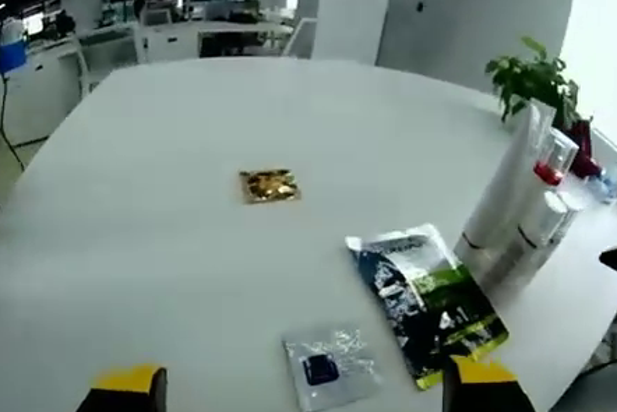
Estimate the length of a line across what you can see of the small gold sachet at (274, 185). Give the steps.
Physical span ≈ 6.5 cm
Edge pixels: (242, 187), (297, 184)
Span in pixels = sqrt((297 - 242)^2 + (187 - 184)^2) = 55 px
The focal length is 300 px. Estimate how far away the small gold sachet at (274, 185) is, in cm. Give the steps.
Distance = focal length * physical span / span in pixels = 300 * 6.5 / 55 = 35.5 cm
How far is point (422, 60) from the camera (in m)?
2.660
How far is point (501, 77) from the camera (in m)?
0.744
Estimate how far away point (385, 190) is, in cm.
36.7
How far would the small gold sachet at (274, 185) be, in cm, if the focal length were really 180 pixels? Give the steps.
Distance = focal length * physical span / span in pixels = 180 * 6.5 / 55 = 21.3 cm
